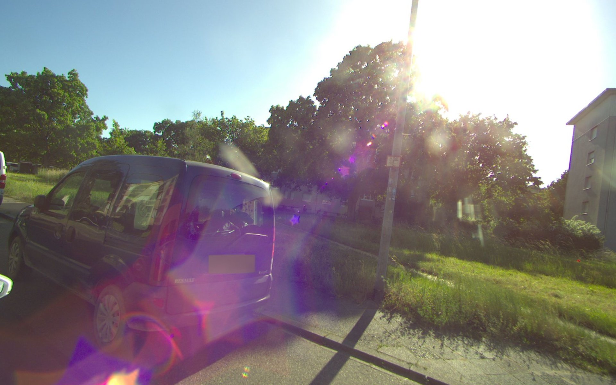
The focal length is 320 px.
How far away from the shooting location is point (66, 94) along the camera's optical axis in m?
37.6

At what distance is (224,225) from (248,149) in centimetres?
3899

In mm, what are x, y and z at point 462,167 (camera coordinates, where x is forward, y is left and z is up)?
(32391, -15668, 3320)

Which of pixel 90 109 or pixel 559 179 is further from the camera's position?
pixel 559 179

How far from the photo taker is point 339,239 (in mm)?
13133

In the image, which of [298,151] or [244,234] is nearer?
[244,234]

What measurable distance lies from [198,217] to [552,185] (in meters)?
70.7

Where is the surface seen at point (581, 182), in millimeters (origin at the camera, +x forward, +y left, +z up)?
(36414, -31292, 2058)

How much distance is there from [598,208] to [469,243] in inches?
1133

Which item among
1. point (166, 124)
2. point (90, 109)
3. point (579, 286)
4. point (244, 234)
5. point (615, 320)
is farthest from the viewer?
point (166, 124)

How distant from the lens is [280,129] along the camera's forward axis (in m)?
25.8

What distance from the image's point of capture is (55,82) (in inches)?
1449

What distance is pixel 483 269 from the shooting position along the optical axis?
31.8ft

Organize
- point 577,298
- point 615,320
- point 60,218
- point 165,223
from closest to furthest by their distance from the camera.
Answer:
point 165,223
point 60,218
point 615,320
point 577,298

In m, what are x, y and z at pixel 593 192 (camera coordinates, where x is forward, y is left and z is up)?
(32.92, -29.57, 0.89)

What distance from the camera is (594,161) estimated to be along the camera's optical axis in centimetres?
3359

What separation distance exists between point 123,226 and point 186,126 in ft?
254

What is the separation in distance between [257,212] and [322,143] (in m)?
24.3

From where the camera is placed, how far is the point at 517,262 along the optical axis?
11.1 m

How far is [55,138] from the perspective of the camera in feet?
131

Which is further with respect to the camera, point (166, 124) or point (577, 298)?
point (166, 124)

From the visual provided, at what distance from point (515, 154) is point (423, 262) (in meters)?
26.9

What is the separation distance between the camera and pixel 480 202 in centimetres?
3697
